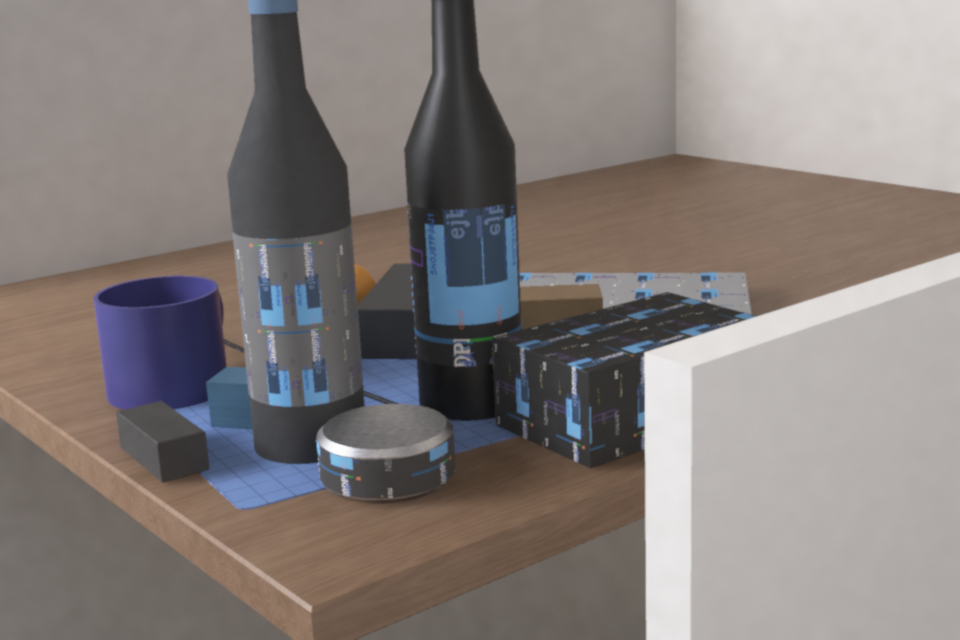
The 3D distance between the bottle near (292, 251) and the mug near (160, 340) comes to 18.5 cm.
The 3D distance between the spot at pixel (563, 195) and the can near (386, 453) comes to 93.2 cm.
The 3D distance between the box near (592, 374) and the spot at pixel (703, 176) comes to 99.3 cm.
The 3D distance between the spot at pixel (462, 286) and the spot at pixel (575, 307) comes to 15.8 cm.
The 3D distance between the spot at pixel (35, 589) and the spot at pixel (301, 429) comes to 73.3 cm.
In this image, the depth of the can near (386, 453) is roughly 76.5 cm.
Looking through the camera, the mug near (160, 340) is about 93.3 cm away.
